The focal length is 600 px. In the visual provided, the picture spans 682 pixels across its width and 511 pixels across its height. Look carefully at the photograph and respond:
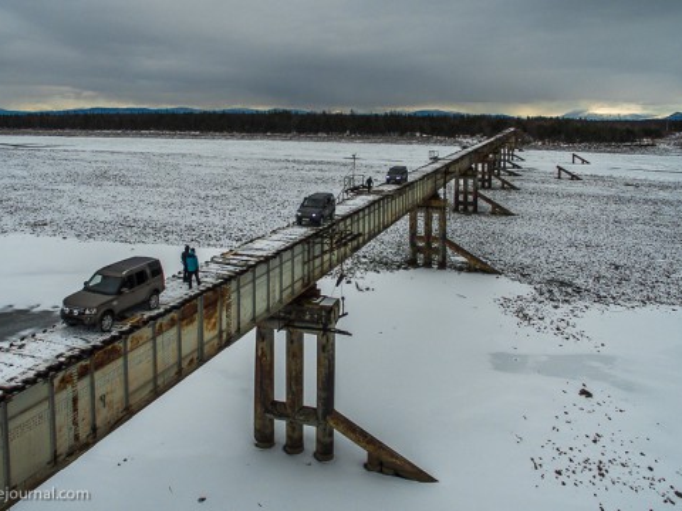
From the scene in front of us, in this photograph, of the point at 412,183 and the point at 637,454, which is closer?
the point at 637,454

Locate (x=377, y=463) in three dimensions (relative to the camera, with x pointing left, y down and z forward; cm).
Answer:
(-108, 625, 1806)

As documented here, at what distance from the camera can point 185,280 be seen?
51.0ft

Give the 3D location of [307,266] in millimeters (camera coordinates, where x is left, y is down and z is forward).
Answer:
(1134, 360, 20336)

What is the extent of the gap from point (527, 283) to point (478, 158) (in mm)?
34259

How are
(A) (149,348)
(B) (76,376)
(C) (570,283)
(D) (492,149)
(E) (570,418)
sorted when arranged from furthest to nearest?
(D) (492,149), (C) (570,283), (E) (570,418), (A) (149,348), (B) (76,376)

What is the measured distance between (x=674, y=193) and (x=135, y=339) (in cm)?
8056

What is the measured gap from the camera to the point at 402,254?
43.4m

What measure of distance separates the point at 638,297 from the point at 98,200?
5180 cm

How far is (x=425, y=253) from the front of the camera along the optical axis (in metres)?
39.9

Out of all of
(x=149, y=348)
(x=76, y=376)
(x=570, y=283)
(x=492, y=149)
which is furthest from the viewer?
(x=492, y=149)

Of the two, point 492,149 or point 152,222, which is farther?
point 492,149

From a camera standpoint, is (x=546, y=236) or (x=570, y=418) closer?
(x=570, y=418)

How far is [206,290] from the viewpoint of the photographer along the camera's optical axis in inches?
564

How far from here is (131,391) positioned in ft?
39.7

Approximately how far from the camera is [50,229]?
4765cm

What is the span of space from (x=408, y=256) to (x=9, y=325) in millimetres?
25516

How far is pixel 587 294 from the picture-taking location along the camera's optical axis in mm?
34071

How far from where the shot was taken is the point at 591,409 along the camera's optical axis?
21441 millimetres

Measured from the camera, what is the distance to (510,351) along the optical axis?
26.3 m

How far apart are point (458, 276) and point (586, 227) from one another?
70.0 feet

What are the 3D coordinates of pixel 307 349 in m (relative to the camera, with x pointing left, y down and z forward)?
(1.46, 4.11, 26.12)

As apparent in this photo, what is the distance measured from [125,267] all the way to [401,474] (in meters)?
9.93
